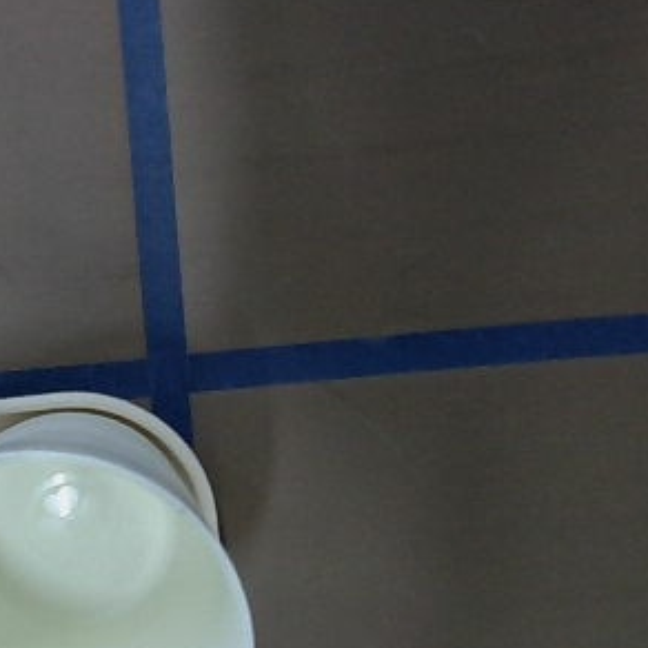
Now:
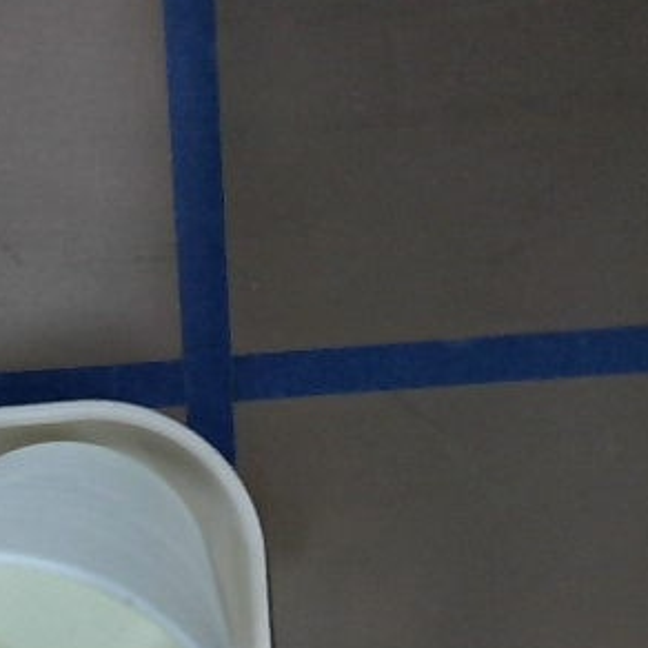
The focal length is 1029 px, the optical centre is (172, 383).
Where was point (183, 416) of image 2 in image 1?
[148, 404]
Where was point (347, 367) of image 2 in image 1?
[284, 363]
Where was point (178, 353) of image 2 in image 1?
[143, 354]
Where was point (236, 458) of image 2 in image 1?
[194, 440]
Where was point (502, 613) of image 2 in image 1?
[425, 573]
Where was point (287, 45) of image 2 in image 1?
[224, 101]
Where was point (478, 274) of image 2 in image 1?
[389, 283]
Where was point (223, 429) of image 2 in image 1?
[182, 416]
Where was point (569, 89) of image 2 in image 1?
[457, 131]
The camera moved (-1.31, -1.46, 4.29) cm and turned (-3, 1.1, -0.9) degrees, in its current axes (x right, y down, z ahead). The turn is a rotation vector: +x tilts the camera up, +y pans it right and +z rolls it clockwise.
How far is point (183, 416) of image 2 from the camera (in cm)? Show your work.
Same point in image 1: (148, 404)
Lens distortion: small
Without the rotation = (148, 404) rotated by (3, -1.1, 0.9) degrees = (128, 350)
Shift in y = 350 - 416 = -66 px
Pixels from centre = 350 - 383 = -33 px
Depth = (focal length · move down - pixels from centre · move ahead) / shift = (1029 · (-1.46) - (-33) · 4.29) / (-66) = (-1502.34 - (-141.57)) / (-66) = -1360.77 / (-66) = 20.6 cm
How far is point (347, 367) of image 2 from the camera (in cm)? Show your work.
Same point in image 1: (284, 363)
Lens distortion: small
Without the rotation = (284, 363) rotated by (3, -1.1, 0.9) degrees = (265, 311)
Shift in x = 265 - 347 = -82 px
Pixels from centre = 265 - 172 = 93 px
Depth = (focal length · move right - pixels from centre · move ahead) / shift = (1029 · (-1.31) - 93 · 4.29) / (-82) = (-1347.99 - 398.97) / (-82) = -1746.96 / (-82) = 21.3 cm
